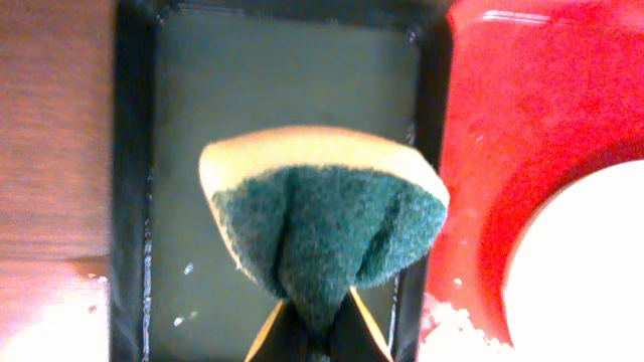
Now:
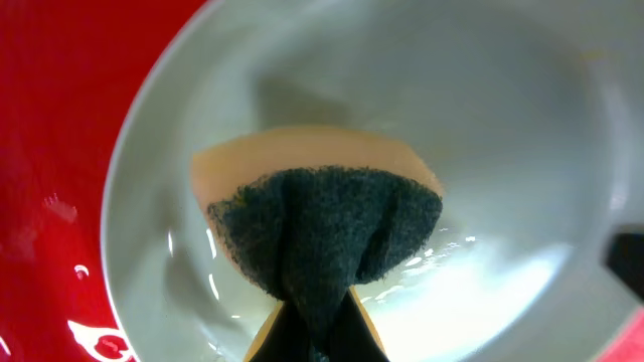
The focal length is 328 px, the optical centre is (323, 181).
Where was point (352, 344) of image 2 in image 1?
on the gripper
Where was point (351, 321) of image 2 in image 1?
on the gripper
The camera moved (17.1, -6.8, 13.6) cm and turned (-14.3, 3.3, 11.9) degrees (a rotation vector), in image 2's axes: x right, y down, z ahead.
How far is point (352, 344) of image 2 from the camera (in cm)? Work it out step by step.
In image 1: it moves with the camera, so can't triangulate
Depth by eye ≈ 6.0 cm
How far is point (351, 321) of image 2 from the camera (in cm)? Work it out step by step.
In image 1: it moves with the camera, so can't triangulate
Depth by eye ≈ 6.8 cm
